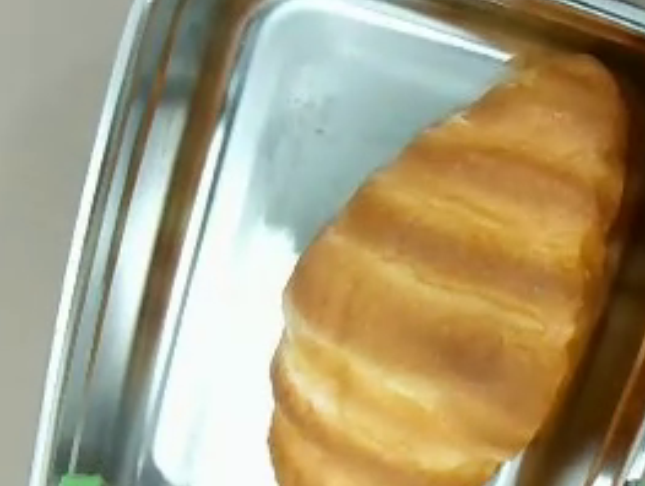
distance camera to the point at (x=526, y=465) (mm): 221
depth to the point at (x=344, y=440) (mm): 198
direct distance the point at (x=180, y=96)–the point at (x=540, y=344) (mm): 97
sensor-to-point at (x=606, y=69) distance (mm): 191
